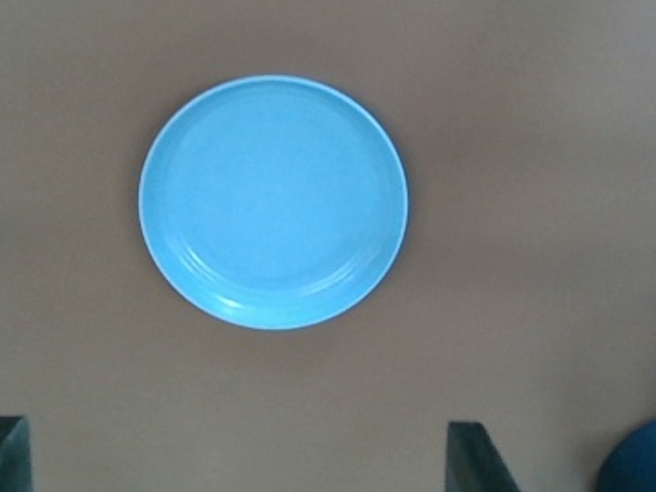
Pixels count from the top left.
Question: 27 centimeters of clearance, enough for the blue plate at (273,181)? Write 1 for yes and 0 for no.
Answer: 1

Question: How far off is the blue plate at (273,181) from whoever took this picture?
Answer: About 53.7 centimeters

